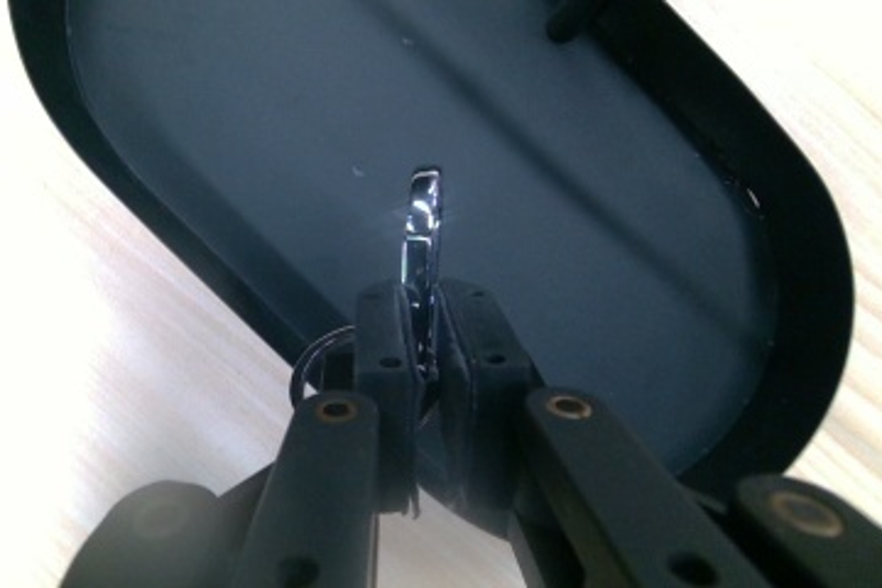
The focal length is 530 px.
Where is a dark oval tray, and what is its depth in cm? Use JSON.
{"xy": [256, 116], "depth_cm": 18.7}
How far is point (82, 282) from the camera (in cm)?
19.3
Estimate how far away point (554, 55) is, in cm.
18.2
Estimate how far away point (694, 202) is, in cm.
18.6
